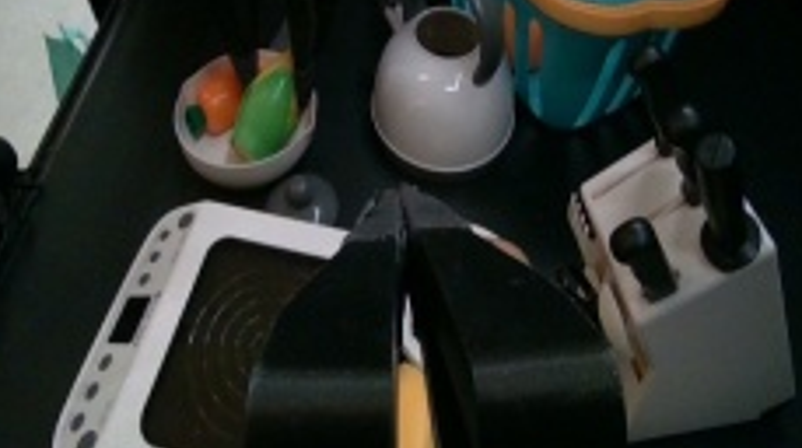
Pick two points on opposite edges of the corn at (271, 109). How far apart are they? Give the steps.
Real span ≈ 4.2 cm
Edge pixels: (243, 100), (296, 117)
Span in the image = √((296 - 243)² + (117 - 100)²) = 56 px
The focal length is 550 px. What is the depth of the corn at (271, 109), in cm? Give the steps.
Distance from the camera = focal length · real span / span in the image = 550 · 4.2 / 56 = 41.2 cm
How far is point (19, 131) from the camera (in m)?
1.538
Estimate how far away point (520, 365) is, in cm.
7.5
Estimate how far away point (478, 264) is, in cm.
10.0
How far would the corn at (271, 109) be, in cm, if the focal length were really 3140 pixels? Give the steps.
Distance from the camera = focal length · real span / span in the image = 3140 · 4.2 / 56 = 235.5 cm
